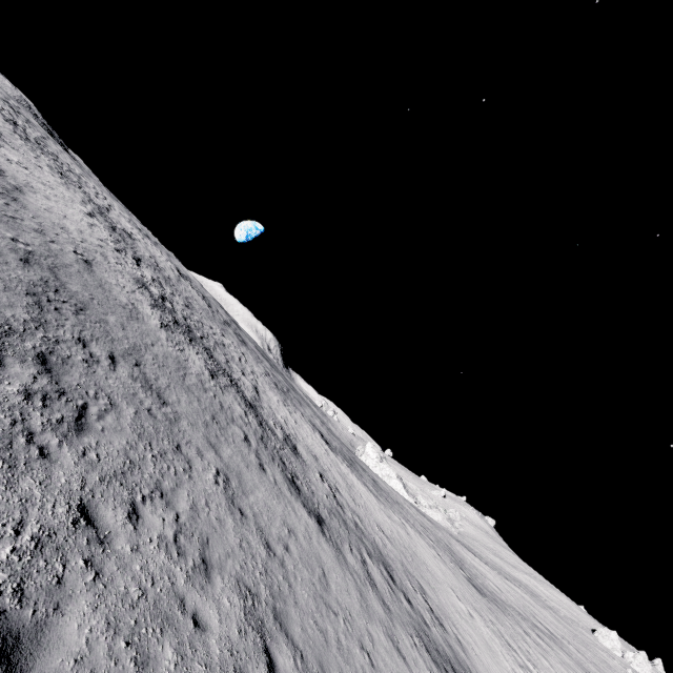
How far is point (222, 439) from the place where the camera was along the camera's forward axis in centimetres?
1323

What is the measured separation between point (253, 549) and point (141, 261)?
26693mm

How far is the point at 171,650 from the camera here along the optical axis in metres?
5.39

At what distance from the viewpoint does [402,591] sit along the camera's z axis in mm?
16891

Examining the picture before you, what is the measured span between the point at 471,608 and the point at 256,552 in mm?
24418

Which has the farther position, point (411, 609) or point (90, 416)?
point (411, 609)

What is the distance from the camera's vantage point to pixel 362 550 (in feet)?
55.3

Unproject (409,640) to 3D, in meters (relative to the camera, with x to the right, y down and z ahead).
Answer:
(2.87, 11.95, 13.21)

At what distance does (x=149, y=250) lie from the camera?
130ft

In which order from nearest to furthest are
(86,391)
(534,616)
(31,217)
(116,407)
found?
(86,391) → (116,407) → (31,217) → (534,616)

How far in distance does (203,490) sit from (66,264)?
10845mm

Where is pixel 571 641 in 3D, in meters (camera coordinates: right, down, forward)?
(27.39, 35.60, 39.22)

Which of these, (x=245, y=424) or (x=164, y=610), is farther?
(x=245, y=424)

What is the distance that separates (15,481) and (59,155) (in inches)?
2038

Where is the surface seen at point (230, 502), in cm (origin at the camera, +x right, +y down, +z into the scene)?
(-321, 503, 1023)

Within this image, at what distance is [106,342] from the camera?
11273mm

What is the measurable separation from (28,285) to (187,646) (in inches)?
402

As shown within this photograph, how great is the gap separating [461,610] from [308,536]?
1723cm

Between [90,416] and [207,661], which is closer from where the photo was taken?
[207,661]

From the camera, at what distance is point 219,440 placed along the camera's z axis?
1291 centimetres

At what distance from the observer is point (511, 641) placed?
25.3 meters

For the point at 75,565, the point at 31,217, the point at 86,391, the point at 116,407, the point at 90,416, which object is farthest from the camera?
the point at 31,217

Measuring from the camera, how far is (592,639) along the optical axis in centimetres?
4934
